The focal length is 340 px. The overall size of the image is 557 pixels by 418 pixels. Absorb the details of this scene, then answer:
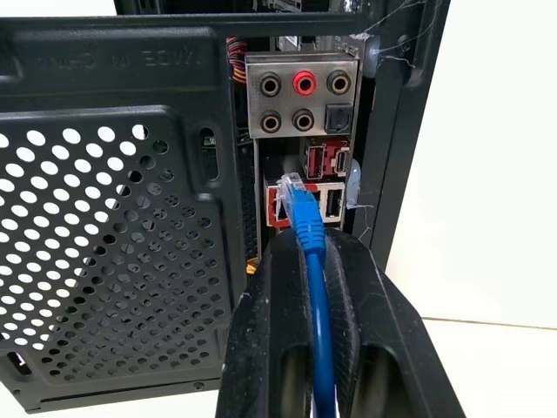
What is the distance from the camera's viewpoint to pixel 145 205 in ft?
0.416

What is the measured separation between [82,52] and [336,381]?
105 mm

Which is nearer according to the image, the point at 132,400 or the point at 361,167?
the point at 361,167

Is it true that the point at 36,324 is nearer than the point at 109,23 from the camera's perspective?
No

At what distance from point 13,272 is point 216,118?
0.100 metres

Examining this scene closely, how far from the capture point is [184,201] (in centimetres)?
13.0

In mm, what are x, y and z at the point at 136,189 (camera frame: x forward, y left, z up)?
(122, 49, 7)

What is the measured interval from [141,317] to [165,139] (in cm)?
9.0

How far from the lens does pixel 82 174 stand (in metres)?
0.116

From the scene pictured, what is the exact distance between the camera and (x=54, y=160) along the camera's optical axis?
111mm

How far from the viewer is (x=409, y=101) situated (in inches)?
4.91

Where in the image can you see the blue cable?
(311, 260)

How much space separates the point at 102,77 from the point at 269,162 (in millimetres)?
65

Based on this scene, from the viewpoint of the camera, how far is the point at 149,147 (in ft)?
0.373

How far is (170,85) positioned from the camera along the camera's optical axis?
10.4cm

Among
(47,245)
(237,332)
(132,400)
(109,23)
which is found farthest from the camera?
(132,400)

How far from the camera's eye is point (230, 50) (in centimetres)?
10.8

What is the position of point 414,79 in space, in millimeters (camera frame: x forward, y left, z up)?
(120, -50, 45)
